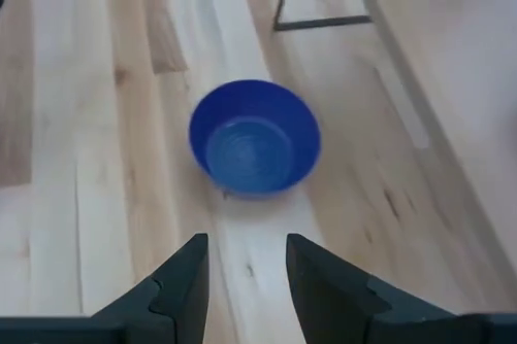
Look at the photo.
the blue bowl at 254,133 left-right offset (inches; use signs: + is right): 1
